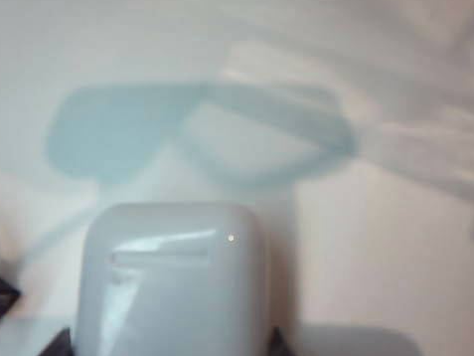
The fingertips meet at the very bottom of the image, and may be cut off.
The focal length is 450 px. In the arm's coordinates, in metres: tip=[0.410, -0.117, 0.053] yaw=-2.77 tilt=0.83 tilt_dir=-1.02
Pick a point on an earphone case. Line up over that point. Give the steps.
Earphone case: at (170, 303)
Spot straight below the gripper: (172, 350)
Error right in the image ≈ 0.000 m
Error up in the image ≈ 0.009 m
Image right, in the arm's axes = (cos(yaw), sin(yaw)) = (cos(-2.77), sin(-2.77)) = (-0.932, -0.363)
Image up, in the arm's axes = (-sin(yaw), cos(yaw)) = (0.363, -0.932)
Move = error right × image right + error up × image up = 0.000 × (-0.932, -0.363) + 0.009 × (0.363, -0.932) = (0.003, -0.008) m
Goal = tip + move = (0.410, -0.117) + (0.003, -0.008) = (0.413, -0.125) m
Distance to move = √(0.003² + (-0.008)²) = 0.009 m
Lined up before the move (within 0.02 m)? 0.009 < 0.02, so yes
